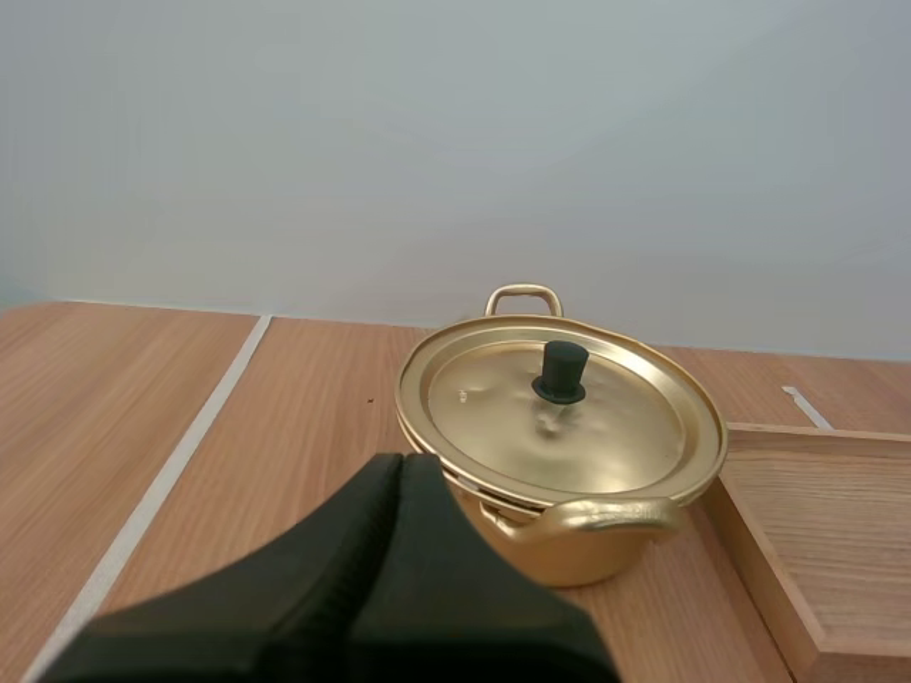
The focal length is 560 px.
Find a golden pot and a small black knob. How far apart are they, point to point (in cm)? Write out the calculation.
Golden pot: pixel (574, 440), depth ~ 25.5 cm
Small black knob: pixel (558, 384), depth ~ 27.6 cm
Gap in the image plane ~ 2.4 cm
Depth gap = 27.6 - 25.5 = 2.1 cm
Straight-line distance = sqrt(gap in the image plane**2 + depth gap**2) = sqrt(2.4**2 + 2.1**2) = 3.2 cm
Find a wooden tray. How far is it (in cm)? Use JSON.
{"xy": [807, 505], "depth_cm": 32.5}
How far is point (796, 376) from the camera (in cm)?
48.0
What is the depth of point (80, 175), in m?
0.43
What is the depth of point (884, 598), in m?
0.27
